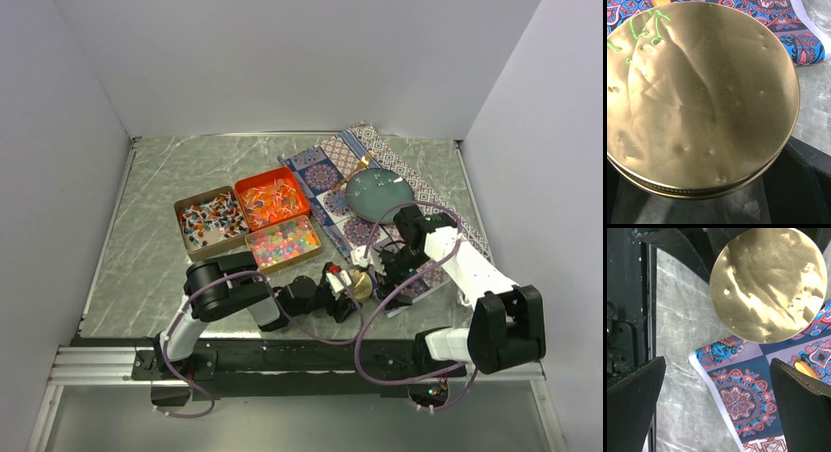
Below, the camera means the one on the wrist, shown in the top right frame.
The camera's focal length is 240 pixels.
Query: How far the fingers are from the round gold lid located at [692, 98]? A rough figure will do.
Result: 7cm.
